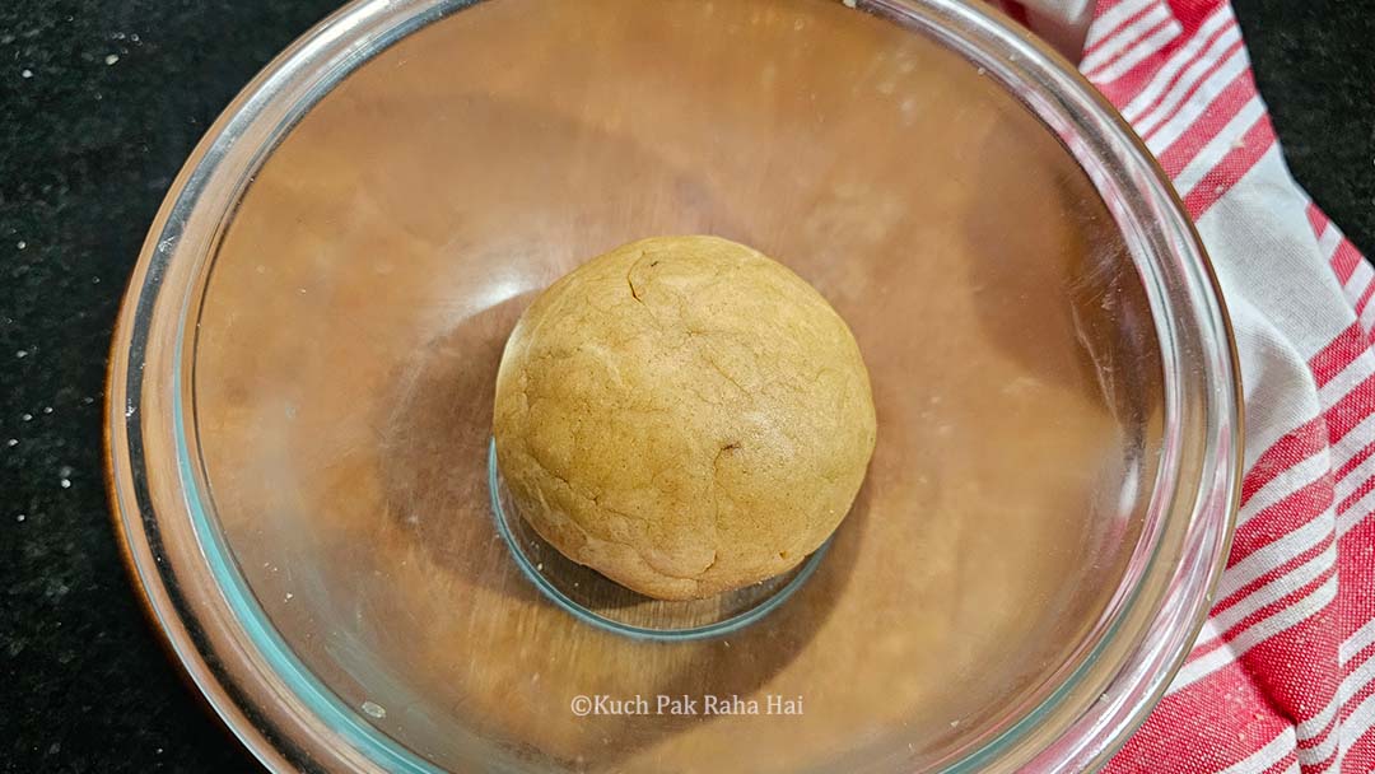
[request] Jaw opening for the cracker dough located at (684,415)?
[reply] My estimate is 10.5 cm.
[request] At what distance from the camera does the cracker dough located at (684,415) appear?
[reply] Close to 41.5 cm.
